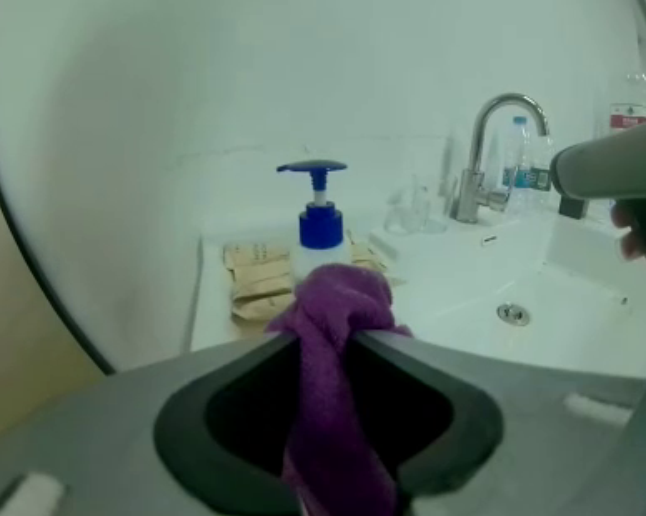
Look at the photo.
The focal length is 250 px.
which one is more distant the dispenser at column 317, row 210 or the cloth at column 342, row 420
The dispenser is more distant.
How far is the spot at pixel column 238, row 55 from where the picture was taken (centimeters)?
The depth is 27.5 centimeters.
Which of these is closer to the viewer: the spot at pixel column 300, row 112 or the spot at pixel column 218, row 360?
The spot at pixel column 218, row 360 is in front.
The cloth at column 342, row 420 from the dispenser at column 317, row 210, distance (centimeters)?
It comes to 11.7 centimeters.
